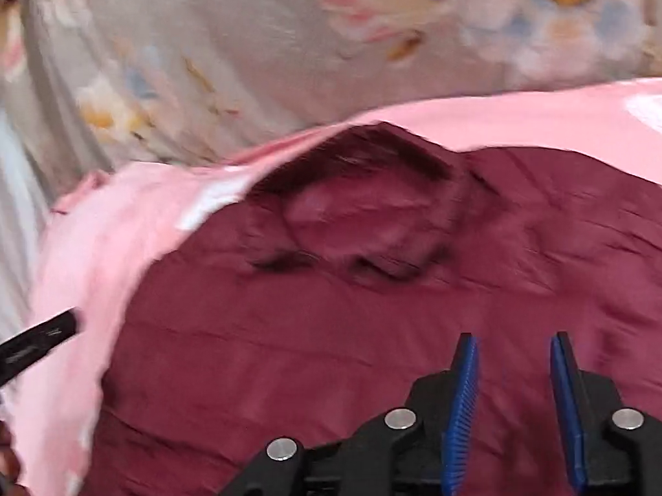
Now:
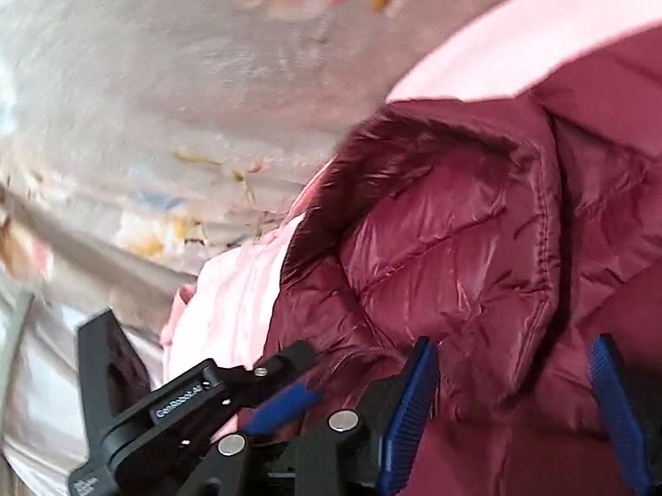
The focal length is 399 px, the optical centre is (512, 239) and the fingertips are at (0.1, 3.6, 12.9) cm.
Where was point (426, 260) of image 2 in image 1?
[358, 219]
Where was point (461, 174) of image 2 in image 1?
[401, 180]
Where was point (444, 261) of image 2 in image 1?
[371, 223]
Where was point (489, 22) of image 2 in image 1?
[448, 103]
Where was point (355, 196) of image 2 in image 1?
[324, 165]
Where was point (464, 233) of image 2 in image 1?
[390, 212]
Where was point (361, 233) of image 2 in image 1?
[312, 189]
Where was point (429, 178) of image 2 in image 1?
[377, 175]
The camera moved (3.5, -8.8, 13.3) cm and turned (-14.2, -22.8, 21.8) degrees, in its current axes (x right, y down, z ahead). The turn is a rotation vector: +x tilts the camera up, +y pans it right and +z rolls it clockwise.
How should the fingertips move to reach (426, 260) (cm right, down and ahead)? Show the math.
In image 1: (358, 219)
Lens distortion: small
With the camera's turn undone = (358, 219) rotated by (14.2, 22.8, -21.8) degrees = (504, 151)
Disparity in y = 151 − 260 = -109 px
Pixels from centre = 151 − 239 = -88 px
Depth = (focal length × move down − pixels from centre × move ahead) / disparity = (399 × (-8.8) − (-88) × 13.3) / (-109) = (-3511.2 − (-1170.4)) / (-109) = -2340.8 / (-109) = 21.5 cm
Right of the camera = (x − centre x) × depth / focal length = (426 − 512) × 21.5 / 399 = -4.6 cm
Down from the camera = (y − centre y) × depth / focal length = (260 − 239) × 21.5 / 399 = 1.1 cm
Offset = (right, down, depth) − fingertips = (-4.6, 1.1, 21.5) − (0.1, 3.6, 12.9) = (-4.7, -2.5, 8.6) cm
If I closed now, would that point be between the fingertips? no
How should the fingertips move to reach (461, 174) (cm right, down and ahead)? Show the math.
In image 1: (401, 180)
Lens distortion: small
With the camera's turn undone = (401, 180) rotated by (14.2, 22.8, -21.8) degrees = (525, 96)
Disparity in y = 96 − 174 = -78 px
Pixels from centre = 96 − 239 = -143 px
Depth = (focal length × move down − pixels from centre × move ahead) / disparity = (399 × (-8.8) − (-143) × 13.3) / (-78) = (-3511.2 − (-1901.9)) / (-78) = -1609.3 / (-78) = 20.6 cm
Right of the camera = (x − centre x) × depth / focal length = (461 − 512) × 20.6 / 399 = -2.6 cm
Down from the camera = (y − centre y) × depth / focal length = (174 − 239) × 20.6 / 399 = -3.4 cm
Offset = (right, down, depth) − fingertips = (-2.6, -3.4, 20.6) − (0.1, 3.6, 12.9) = (-2.7, -7.0, 7.7) cm
If I closed now, would that point be between the fingertips? no
